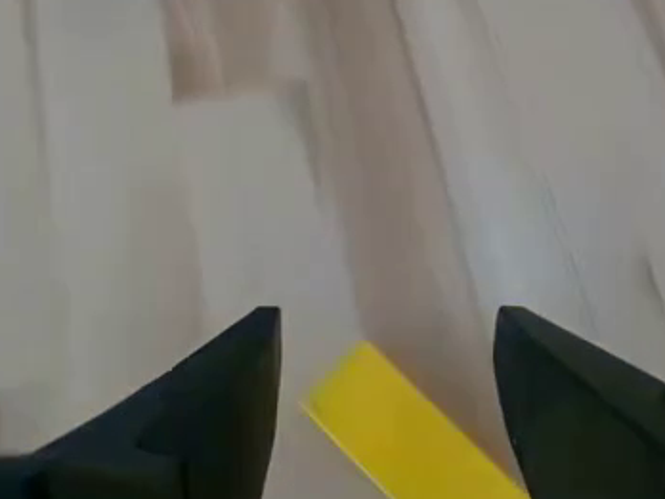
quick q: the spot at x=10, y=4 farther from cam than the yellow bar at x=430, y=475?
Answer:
Yes
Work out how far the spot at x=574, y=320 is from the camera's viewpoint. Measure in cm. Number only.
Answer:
18.0
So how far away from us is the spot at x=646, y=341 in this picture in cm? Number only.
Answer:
17.7
